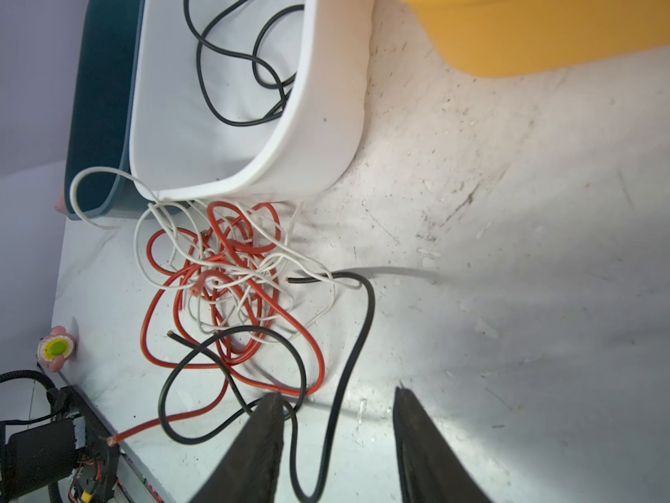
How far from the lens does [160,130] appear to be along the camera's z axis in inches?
7.96

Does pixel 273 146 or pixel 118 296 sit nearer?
pixel 273 146

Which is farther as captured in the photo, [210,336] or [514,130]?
[210,336]

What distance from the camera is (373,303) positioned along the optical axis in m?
0.151

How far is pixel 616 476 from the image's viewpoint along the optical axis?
96mm

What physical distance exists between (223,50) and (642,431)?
289 mm

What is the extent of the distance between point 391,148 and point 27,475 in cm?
47.2

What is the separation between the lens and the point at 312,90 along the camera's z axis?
10.6 cm

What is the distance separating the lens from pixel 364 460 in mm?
148

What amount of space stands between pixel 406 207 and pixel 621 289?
8.5 centimetres

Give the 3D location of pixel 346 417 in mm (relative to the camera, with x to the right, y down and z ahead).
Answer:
(6, 84, 156)

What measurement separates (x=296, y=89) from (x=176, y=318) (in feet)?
0.691

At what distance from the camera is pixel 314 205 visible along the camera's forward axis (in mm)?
180

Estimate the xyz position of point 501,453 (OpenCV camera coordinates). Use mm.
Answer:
(66, 75, 115)

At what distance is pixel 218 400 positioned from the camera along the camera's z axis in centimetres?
21.6

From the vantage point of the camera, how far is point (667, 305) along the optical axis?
92 mm

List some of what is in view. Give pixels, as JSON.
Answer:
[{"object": "black cable", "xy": [370, 315]}]

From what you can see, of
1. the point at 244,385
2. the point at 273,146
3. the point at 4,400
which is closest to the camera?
the point at 273,146
